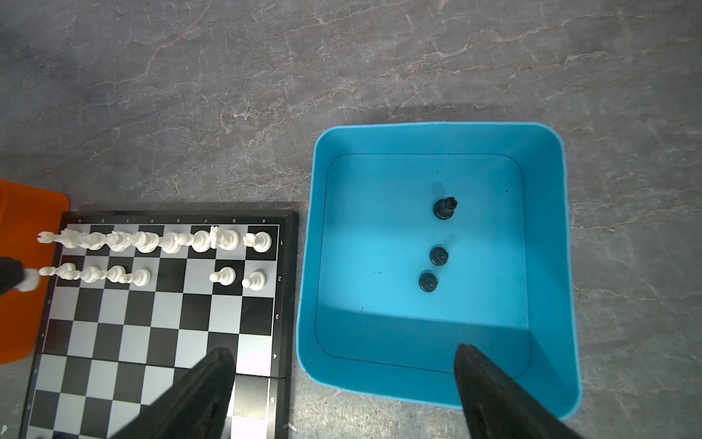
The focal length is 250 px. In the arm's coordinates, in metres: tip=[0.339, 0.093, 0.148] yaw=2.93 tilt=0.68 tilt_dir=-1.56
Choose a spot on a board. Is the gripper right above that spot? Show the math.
Board: pixel (123, 337)
Where the gripper would land: (366, 305)
Offset right in the image ≈ -0.241 m
Offset up in the image ≈ -0.031 m
Image right, in the arm's axes = (cos(yaw), sin(yaw)) = (cos(2.93), sin(2.93)) = (-0.978, 0.210)
Image up, in the arm's axes = (-sin(yaw), cos(yaw)) = (-0.210, -0.978)
Move = offset right · image right + offset up · image up = -0.241 · (-0.978, 0.210) + (-0.031) · (-0.210, -0.978) = (0.242, -0.020) m
Goal = tip + move = (0.339, 0.093) + (0.242, -0.020) = (0.581, 0.073) m
Distance to move = √(0.242² + (-0.020)²) = 0.243 m
Lined up (within 0.02 m)? 0.243 ≥ 0.02, so no
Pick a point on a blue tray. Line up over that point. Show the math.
Blue tray: pixel (381, 333)
Where the gripper would land: (366, 305)
Offset right in the image ≈ 0.013 m
Offset up in the image ≈ -0.022 m
Image right, in the arm's axes = (cos(yaw), sin(yaw)) = (cos(2.93), sin(2.93)) = (-0.978, 0.210)
Image up, in the arm's axes = (-sin(yaw), cos(yaw)) = (-0.210, -0.978)
Move = offset right · image right + offset up · image up = 0.013 · (-0.978, 0.210) + (-0.022) · (-0.210, -0.978) = (-0.008, 0.024) m
Goal = tip + move = (0.339, 0.093) + (-0.008, 0.024) = (0.331, 0.117) m
Distance to move = √((-0.008)² + 0.024²) = 0.025 m
Lined up to begin with (within 0.02 m)? 0.025 ≥ 0.02, so no
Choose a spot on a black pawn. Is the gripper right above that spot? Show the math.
Black pawn: pixel (444, 206)
Where the gripper would land: (366, 305)
Offset right in the image ≈ 0.069 m
Offset up in the image ≈ 0.078 m
Image right, in the arm's axes = (cos(yaw), sin(yaw)) = (cos(2.93), sin(2.93)) = (-0.978, 0.210)
Image up, in the arm's axes = (-sin(yaw), cos(yaw)) = (-0.210, -0.978)
Move = offset right · image right + offset up · image up = 0.069 · (-0.978, 0.210) + 0.078 · (-0.210, -0.978) = (-0.084, -0.062) m
Goal = tip + move = (0.339, 0.093) + (-0.084, -0.062) = (0.255, 0.031) m
Distance to move = √((-0.084)² + (-0.062)²) = 0.104 m
Lined up (within 0.02 m)? 0.104 ≥ 0.02, so no
